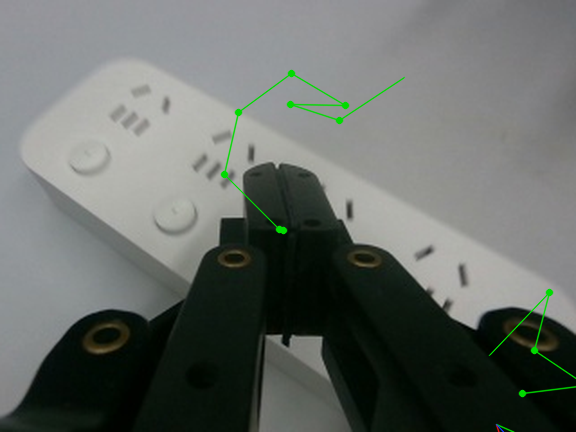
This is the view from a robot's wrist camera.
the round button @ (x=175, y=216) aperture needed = 1.4 cm
